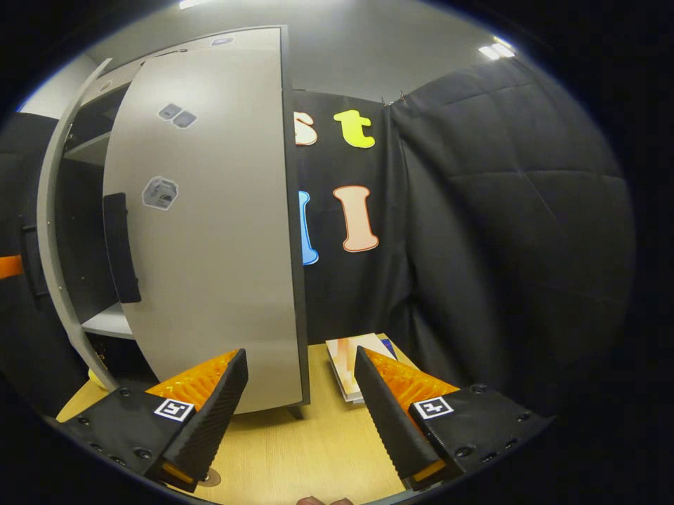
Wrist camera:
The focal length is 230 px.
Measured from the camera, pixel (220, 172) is 0.237m away.
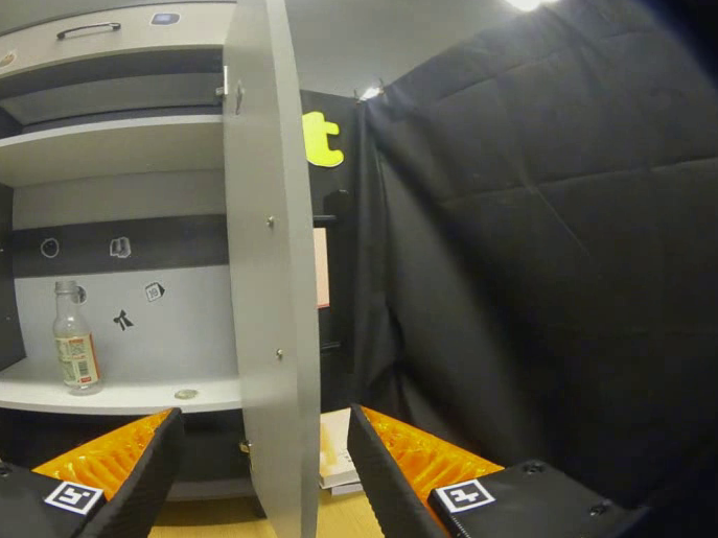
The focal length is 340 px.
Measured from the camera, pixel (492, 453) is 0.824m away.
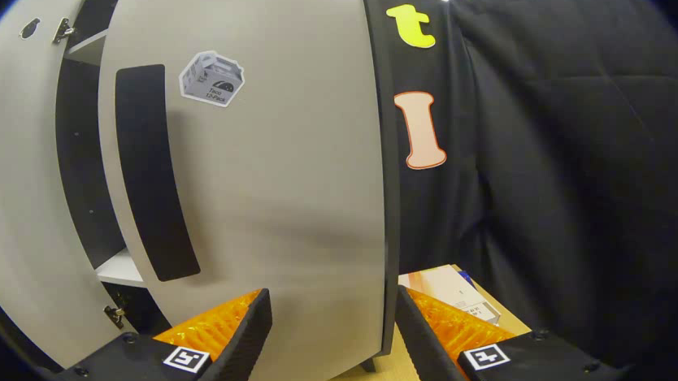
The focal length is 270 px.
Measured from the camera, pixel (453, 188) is 0.947m away.
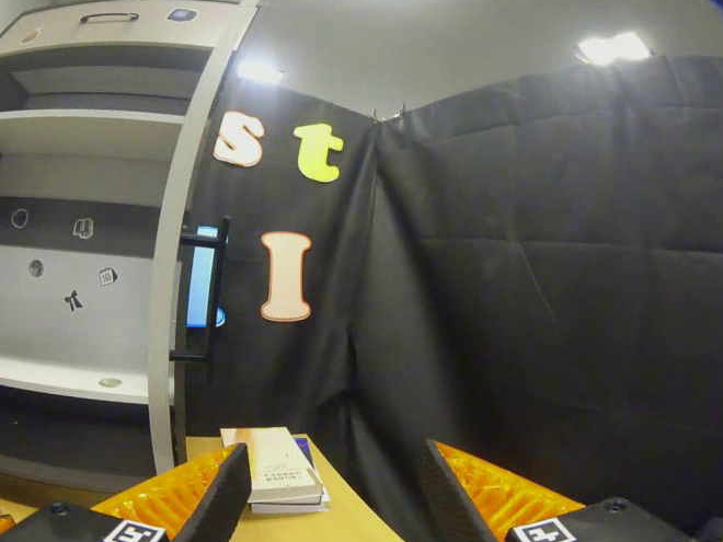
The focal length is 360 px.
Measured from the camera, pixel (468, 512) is 0.078m away.
